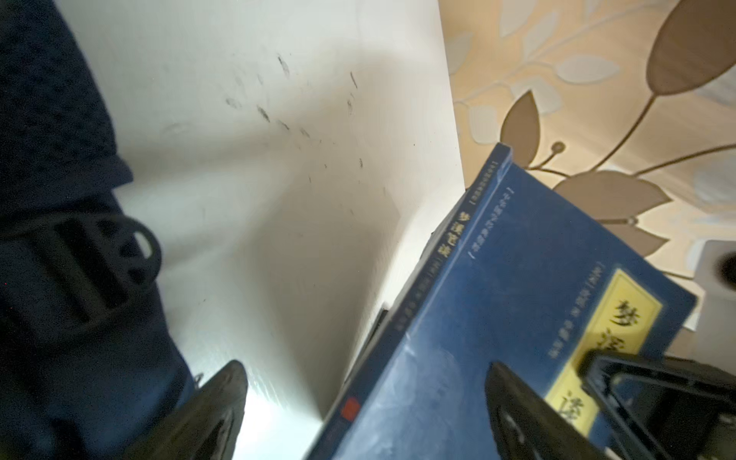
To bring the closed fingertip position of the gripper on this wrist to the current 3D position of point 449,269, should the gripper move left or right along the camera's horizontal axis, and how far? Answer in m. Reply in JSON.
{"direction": "right", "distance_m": 0.041}

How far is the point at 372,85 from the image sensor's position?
238mm

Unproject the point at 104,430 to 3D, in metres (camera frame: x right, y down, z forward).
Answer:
(-0.071, 0.051, 0.069)

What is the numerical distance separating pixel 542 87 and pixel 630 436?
1.317 ft

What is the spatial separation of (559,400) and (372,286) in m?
0.144

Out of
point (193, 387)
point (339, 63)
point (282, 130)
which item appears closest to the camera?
point (193, 387)

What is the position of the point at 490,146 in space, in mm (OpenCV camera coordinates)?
(213, -134, 444)

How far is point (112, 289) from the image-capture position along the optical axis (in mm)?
73

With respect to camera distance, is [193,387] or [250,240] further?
[250,240]

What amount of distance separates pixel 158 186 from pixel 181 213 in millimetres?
14

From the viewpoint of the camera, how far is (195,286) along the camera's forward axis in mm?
128

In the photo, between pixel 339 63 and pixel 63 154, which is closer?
pixel 63 154

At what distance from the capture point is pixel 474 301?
13.2cm

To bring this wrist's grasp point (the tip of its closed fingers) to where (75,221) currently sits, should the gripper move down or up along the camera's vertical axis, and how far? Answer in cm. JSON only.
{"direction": "up", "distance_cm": 5.2}

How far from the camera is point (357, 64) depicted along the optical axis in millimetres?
223

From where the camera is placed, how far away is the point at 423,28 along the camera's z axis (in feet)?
1.034

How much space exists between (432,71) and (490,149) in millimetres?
183

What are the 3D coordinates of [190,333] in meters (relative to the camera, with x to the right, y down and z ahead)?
(-0.087, 0.049, 0.127)

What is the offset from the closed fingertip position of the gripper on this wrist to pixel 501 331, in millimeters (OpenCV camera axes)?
(70, -1, 38)

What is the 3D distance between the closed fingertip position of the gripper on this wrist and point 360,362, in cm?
1.9

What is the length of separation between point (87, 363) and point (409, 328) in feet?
0.349

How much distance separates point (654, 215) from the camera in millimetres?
359

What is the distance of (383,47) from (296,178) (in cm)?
16.9

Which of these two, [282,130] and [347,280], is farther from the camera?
[347,280]

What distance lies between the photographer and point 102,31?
10.4cm

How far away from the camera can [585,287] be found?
14.5 cm

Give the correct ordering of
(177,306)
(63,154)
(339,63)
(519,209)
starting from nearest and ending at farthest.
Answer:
(63,154) < (177,306) < (519,209) < (339,63)
